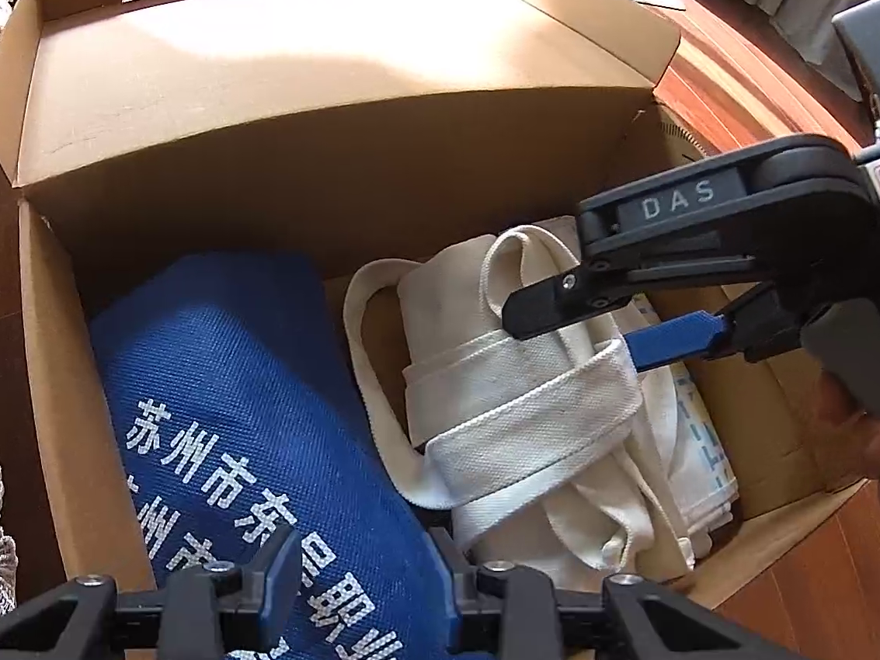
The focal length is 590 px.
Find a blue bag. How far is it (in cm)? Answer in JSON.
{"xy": [236, 409], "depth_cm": 17.8}
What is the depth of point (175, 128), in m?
0.193
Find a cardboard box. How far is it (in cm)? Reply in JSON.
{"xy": [344, 94], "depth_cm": 21.1}
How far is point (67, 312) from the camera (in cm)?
18.4
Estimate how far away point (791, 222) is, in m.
0.106
